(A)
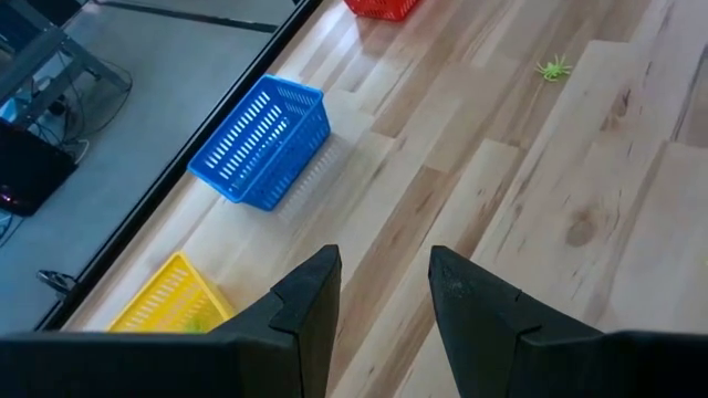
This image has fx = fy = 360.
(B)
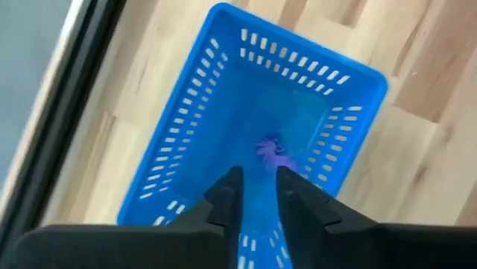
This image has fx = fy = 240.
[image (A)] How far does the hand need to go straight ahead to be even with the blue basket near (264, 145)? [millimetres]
Approximately 376mm
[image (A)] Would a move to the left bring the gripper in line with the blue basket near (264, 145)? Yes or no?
Yes
